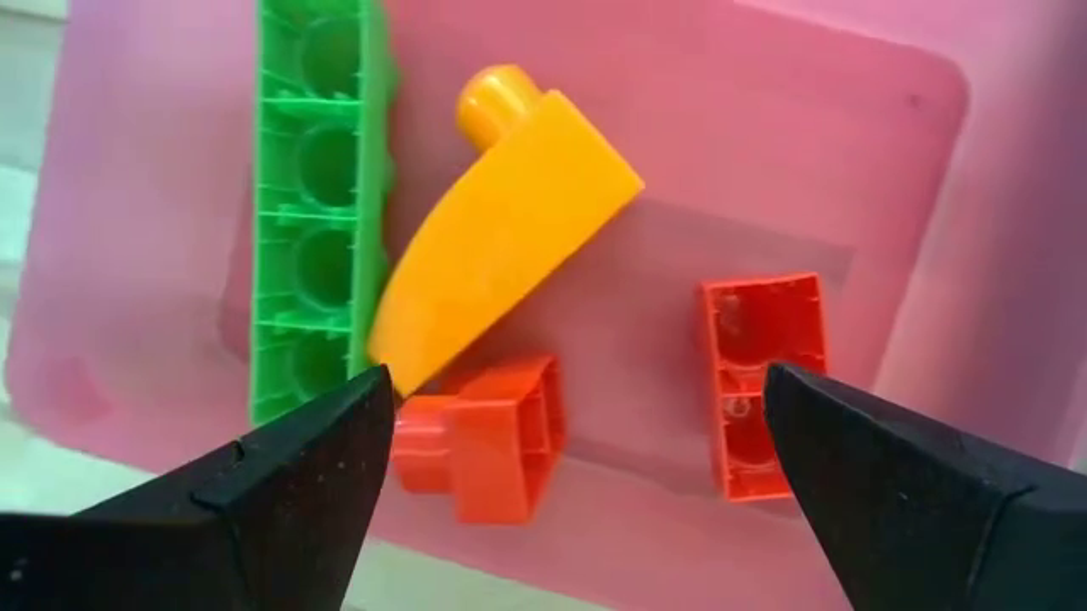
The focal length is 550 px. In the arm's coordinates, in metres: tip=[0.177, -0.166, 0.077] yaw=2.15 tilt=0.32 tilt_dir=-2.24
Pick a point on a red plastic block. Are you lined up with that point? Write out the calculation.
Red plastic block: pixel (481, 435)
Where the gripper would land: (596, 341)
Offset right in the image ≈ -0.027 m
Offset up in the image ≈ -0.014 m
Image right, in the arm's axes = (cos(yaw), sin(yaw)) = (cos(2.15), sin(2.15)) = (-0.547, 0.837)
Image up, in the arm's axes = (-sin(yaw), cos(yaw)) = (-0.837, -0.547)
Move = offset right * image right + offset up * image up = -0.027 * (-0.547, 0.837) + (-0.014) * (-0.837, -0.547) = (0.026, -0.015) m
Target = tip + move = (0.177, -0.166) + (0.026, -0.015) = (0.203, -0.181) m
Length of the move = sqrt(0.026^2 + (-0.015)^2) = 0.030 m
Lined up (within 0.02 m)? 0.030 >= 0.02, so no
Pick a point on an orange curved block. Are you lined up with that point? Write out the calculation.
Orange curved block: pixel (549, 184)
Where the gripper would land: (596, 341)
Offset right in the image ≈ -0.014 m
Offset up in the image ≈ 0.050 m
Image right, in the arm's axes = (cos(yaw), sin(yaw)) = (cos(2.15), sin(2.15)) = (-0.547, 0.837)
Image up, in the arm's axes = (-sin(yaw), cos(yaw)) = (-0.837, -0.547)
Move = offset right * image right + offset up * image up = -0.014 * (-0.547, 0.837) + 0.050 * (-0.837, -0.547) = (-0.034, -0.039) m
Target = tip + move = (0.177, -0.166) + (-0.034, -0.039) = (0.143, -0.205) m
Length of the move = sqrt((-0.034)^2 + (-0.039)^2) = 0.052 m
Lined up (within 0.02 m)? 0.052 >= 0.02, so no
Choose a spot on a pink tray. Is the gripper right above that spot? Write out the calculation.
Pink tray: pixel (778, 119)
Where the gripper would land: (596, 341)
Offset right in the image ≈ 0.061 m
Offset up in the image ≈ 0.076 m
Image right, in the arm's axes = (cos(yaw), sin(yaw)) = (cos(2.15), sin(2.15)) = (-0.547, 0.837)
Image up, in the arm's axes = (-sin(yaw), cos(yaw)) = (-0.837, -0.547)
Move = offset right * image right + offset up * image up = 0.061 * (-0.547, 0.837) + 0.076 * (-0.837, -0.547) = (-0.097, 0.009) m
Target = tip + move = (0.177, -0.166) + (-0.097, 0.009) = (0.080, -0.157) m
Length of the move = sqrt((-0.097)^2 + 0.009^2) = 0.097 m
Lined up (within 0.02 m)? 0.097 >= 0.02, so no
